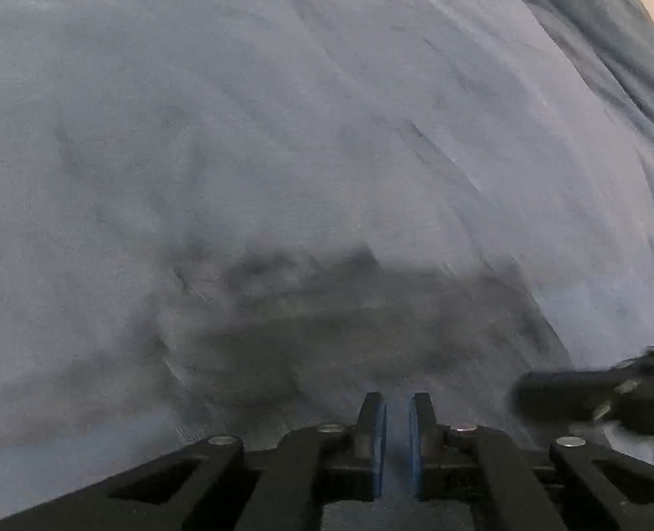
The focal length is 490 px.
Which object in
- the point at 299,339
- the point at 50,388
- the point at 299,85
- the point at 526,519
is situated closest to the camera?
the point at 526,519

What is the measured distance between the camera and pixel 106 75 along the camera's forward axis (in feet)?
0.79

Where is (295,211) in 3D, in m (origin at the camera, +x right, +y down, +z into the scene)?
(-0.017, -0.028, 0.254)

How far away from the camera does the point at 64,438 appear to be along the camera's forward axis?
17.2cm

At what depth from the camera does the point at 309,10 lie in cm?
31.3

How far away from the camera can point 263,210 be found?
0.25 m

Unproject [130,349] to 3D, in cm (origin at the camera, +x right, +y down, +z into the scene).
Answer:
(-8.4, 3.4, 19.7)

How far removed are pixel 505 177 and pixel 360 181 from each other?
111 mm

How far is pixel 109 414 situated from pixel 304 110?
193mm

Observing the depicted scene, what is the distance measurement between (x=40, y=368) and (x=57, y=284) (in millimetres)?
37

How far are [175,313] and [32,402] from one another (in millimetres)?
76

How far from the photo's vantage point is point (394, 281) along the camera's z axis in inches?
10.12

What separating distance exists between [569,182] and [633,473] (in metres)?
0.32

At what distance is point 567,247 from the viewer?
0.32m

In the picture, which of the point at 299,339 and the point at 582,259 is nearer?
the point at 299,339

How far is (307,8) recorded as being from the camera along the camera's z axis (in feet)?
1.03

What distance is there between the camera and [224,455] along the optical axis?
0.09m

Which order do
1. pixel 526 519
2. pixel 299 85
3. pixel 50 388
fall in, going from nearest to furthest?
pixel 526 519 < pixel 50 388 < pixel 299 85

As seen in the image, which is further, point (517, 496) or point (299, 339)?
point (299, 339)

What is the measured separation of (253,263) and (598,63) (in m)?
0.78

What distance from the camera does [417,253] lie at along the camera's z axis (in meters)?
0.27

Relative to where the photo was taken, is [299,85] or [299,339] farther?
[299,85]

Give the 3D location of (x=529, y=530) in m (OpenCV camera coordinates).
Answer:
(0.028, 0.039, 0.060)
